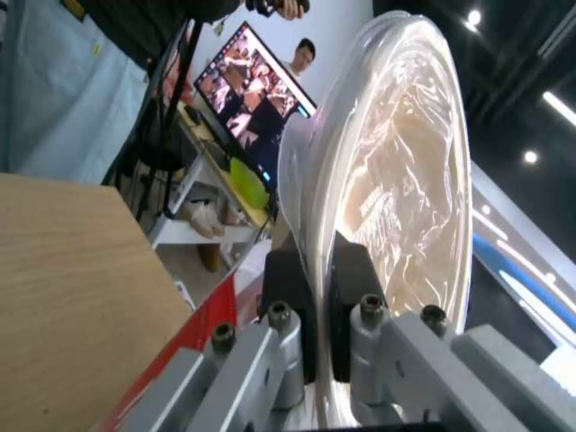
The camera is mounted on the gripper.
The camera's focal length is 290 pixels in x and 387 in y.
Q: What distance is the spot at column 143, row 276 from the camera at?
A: About 0.539 meters
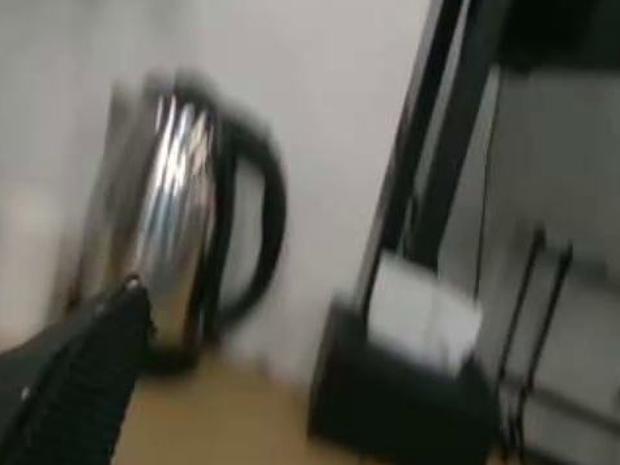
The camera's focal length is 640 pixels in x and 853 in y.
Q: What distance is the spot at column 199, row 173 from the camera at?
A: About 0.642 meters
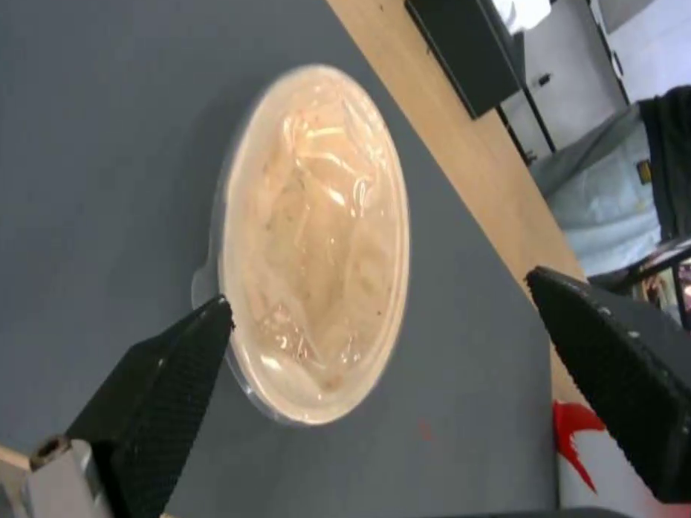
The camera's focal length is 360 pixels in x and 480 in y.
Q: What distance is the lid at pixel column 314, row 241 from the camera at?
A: About 0.290 meters
